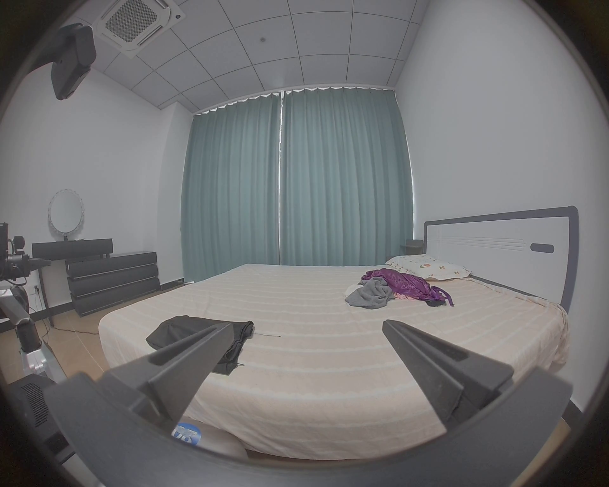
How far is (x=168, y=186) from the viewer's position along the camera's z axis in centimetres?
192.4

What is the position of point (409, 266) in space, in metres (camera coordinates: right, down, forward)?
(0.832, 0.177, 1.161)

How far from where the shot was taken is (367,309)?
648 millimetres

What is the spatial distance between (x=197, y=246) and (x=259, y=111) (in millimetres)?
2231

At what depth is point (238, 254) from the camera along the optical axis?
2136 mm

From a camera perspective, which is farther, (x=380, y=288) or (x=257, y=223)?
(x=257, y=223)

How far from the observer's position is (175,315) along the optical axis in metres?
0.530

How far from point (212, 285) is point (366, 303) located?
934 mm

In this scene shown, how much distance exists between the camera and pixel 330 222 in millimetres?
1952

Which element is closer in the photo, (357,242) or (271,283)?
(271,283)

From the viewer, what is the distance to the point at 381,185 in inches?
72.54

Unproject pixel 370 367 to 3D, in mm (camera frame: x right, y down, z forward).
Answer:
(162, 303, 328)

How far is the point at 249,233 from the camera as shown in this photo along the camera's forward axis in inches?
82.58

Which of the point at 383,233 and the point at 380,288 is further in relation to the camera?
the point at 383,233

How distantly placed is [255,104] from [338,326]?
293.6cm

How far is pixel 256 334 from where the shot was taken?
0.484 metres

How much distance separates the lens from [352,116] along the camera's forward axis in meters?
1.824

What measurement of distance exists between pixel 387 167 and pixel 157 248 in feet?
10.629

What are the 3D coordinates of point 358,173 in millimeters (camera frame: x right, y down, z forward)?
(664, -854, 1864)

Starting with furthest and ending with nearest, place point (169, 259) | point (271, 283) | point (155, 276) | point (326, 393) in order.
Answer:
point (169, 259) → point (155, 276) → point (271, 283) → point (326, 393)

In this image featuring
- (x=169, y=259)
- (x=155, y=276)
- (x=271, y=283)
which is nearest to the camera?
(x=271, y=283)

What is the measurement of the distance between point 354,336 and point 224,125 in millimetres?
3006

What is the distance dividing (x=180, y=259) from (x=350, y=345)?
2743 mm
